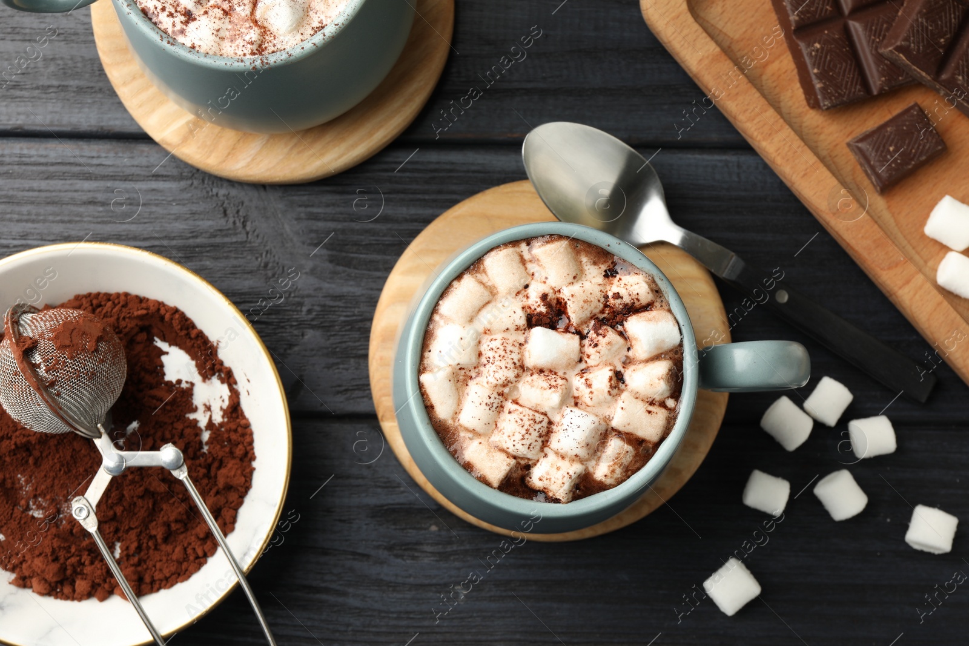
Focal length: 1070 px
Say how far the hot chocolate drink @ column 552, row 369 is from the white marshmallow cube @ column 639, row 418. 3.1 cm
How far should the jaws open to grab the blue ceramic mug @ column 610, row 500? 9.2 cm
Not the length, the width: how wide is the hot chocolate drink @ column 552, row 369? 8.2 cm
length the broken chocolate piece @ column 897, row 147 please 3.0 cm
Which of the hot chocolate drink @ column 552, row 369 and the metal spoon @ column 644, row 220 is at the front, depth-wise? the hot chocolate drink
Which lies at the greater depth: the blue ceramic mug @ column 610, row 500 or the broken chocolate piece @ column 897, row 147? the broken chocolate piece
